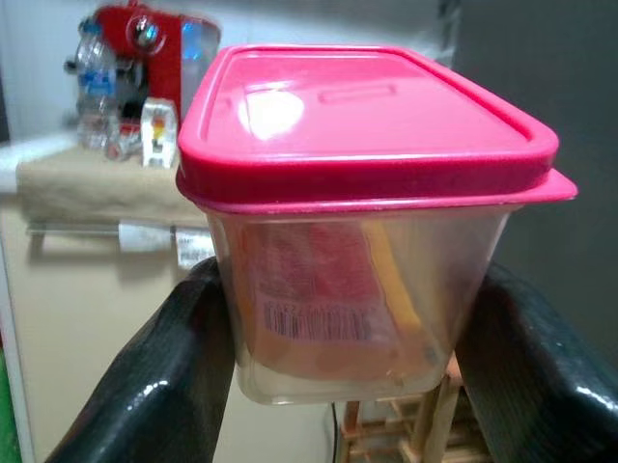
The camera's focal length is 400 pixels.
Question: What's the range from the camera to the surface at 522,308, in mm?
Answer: The surface at 522,308 sits about 69 millimetres away.

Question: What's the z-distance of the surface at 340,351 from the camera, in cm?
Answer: Approximately 8.8 centimetres.

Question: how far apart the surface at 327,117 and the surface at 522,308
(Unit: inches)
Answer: roughly 2.0 inches

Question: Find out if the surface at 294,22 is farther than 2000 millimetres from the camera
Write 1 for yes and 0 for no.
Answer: 0

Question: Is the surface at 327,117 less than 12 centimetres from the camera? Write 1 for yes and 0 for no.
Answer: 1

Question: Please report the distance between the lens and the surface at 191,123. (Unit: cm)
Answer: I'd say 6.7 centimetres.

